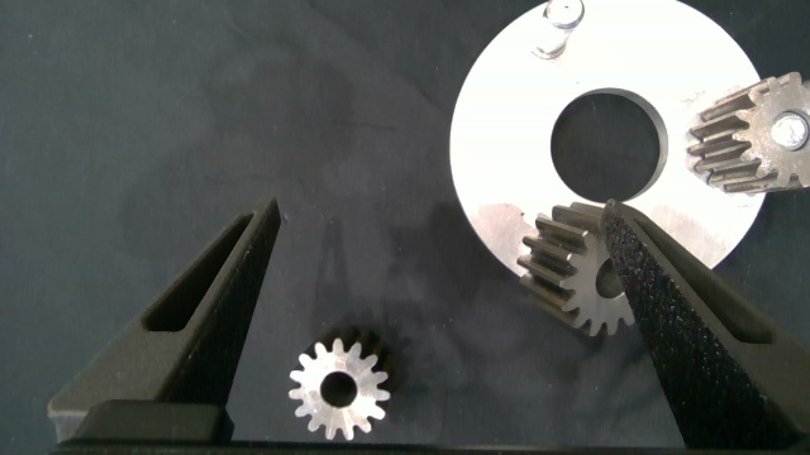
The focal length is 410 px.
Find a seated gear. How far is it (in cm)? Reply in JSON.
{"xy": [753, 133], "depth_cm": 14.8}
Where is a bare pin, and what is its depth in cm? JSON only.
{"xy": [556, 25], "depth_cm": 15.9}
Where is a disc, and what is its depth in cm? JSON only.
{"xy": [508, 127], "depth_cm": 18.0}
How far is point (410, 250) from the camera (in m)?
0.19
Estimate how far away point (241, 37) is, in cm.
19.4
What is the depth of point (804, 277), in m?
0.18
